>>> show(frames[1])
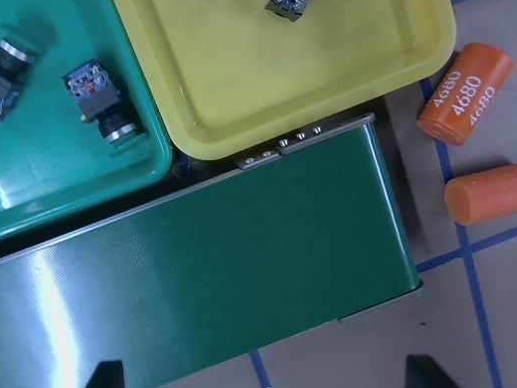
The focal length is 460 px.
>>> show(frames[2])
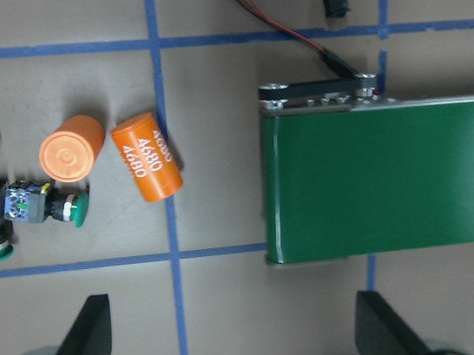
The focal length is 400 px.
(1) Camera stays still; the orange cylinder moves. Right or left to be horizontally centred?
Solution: right
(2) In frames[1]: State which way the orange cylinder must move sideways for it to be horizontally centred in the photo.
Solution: left
